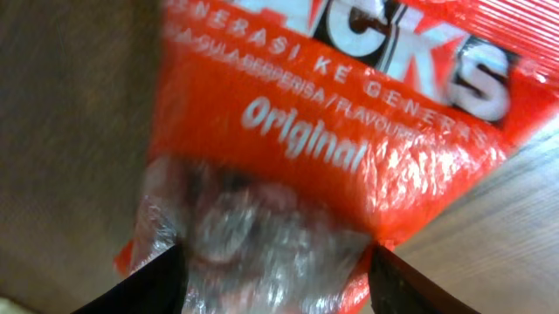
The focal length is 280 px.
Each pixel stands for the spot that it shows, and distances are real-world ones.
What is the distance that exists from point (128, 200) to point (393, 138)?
0.12m

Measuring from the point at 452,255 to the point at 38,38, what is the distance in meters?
0.19

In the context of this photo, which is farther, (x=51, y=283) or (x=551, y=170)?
(x=51, y=283)

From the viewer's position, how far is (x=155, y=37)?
9.7cm

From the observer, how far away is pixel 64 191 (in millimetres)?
138

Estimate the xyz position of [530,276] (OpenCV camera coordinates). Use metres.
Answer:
(0.116, 0.055, 0.128)

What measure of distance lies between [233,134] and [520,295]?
156mm

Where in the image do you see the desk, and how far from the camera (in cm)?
[70,131], 12.0 cm

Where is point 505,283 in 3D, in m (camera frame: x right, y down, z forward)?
(0.107, 0.060, 0.132)

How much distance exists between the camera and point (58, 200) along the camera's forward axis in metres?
0.14

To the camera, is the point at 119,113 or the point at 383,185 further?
the point at 119,113

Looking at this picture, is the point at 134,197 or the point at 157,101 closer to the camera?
the point at 157,101

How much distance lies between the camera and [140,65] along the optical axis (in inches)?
4.05

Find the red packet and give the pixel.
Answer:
(332, 148)

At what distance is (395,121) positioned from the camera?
8.8cm

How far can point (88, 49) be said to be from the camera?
0.10m

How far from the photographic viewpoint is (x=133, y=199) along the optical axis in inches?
5.30

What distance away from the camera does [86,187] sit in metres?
0.14

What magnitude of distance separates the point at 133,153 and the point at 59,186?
0.05 m
